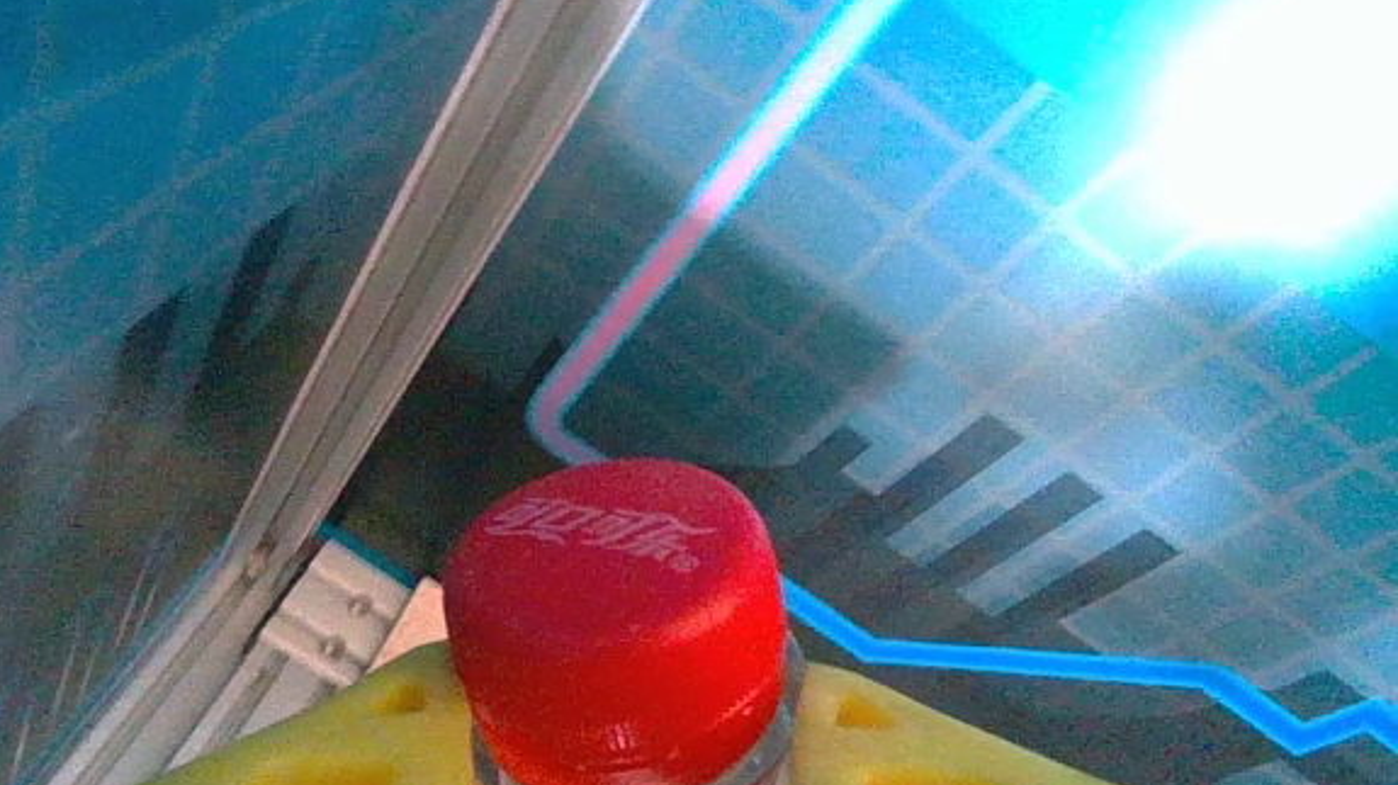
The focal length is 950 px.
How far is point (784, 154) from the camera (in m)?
0.337
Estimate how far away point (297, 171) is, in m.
0.226
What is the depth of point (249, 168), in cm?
19.8
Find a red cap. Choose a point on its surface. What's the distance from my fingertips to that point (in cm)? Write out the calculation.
Where the fingertips would meet: pixel (632, 720), depth ≈ 9.3 cm
Red cap: pixel (616, 616), depth ≈ 7.3 cm
Forward = object depth − fingertip depth = 7.3 − 9.3 = -2.0 cm
Right of the fingertips ≈ -0.2 cm
Down from the fingertips ≈ -1.5 cm
Distance = √(forward² + right² + down²) = √((-2.0)² + (-0.2)² + (-1.5)²) = 2.5 cm
